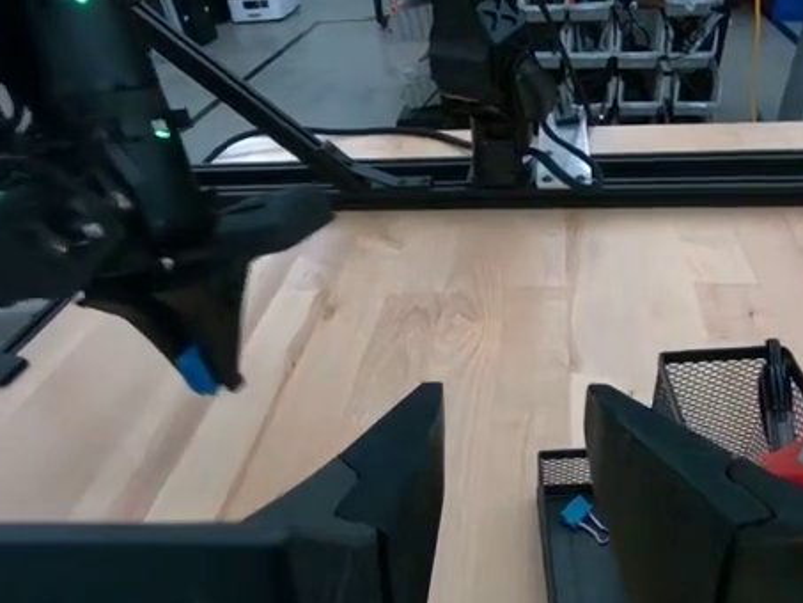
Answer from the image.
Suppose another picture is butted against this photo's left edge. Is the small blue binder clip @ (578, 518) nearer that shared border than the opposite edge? no
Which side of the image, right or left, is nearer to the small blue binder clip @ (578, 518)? right
